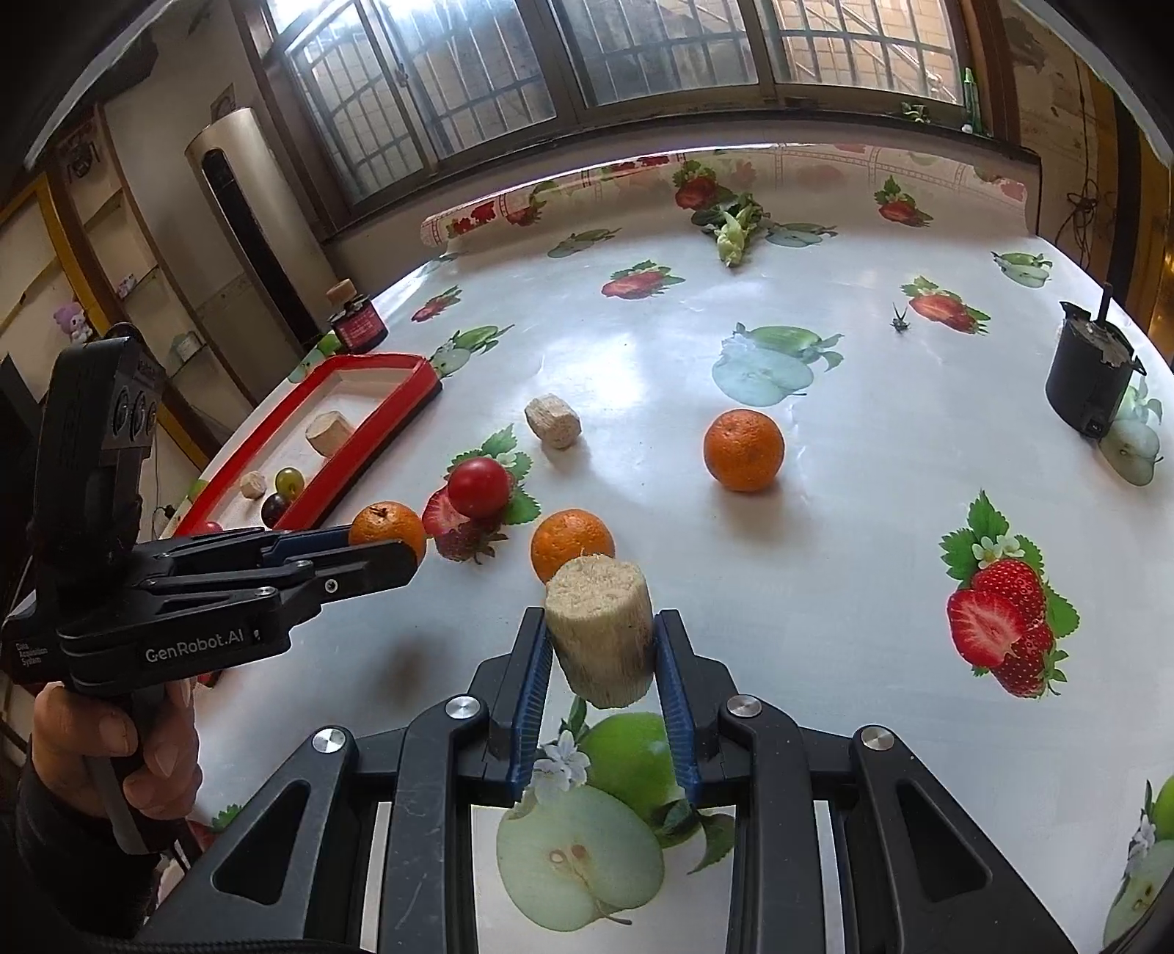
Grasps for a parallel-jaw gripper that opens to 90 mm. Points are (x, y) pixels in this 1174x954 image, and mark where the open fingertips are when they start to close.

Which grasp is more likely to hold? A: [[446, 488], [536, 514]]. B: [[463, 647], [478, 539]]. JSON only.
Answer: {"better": "A", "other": "misses"}

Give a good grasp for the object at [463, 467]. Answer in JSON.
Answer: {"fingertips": [[443, 531], [528, 470]]}

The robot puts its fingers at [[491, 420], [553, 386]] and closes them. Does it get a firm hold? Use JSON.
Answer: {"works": false, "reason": "misses"}

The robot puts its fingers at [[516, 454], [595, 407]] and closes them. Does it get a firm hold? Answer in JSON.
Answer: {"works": true}

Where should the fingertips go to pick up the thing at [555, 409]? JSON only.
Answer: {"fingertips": [[521, 450], [591, 412]]}

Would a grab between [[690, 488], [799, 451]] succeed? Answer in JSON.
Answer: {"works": true}

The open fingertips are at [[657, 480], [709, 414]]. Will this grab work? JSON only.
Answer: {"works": false, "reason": "misses"}

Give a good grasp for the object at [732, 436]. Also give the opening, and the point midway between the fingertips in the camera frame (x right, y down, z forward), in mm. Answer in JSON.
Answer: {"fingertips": [[674, 440], [819, 503]], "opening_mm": 77, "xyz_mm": [65, -16, 195]}

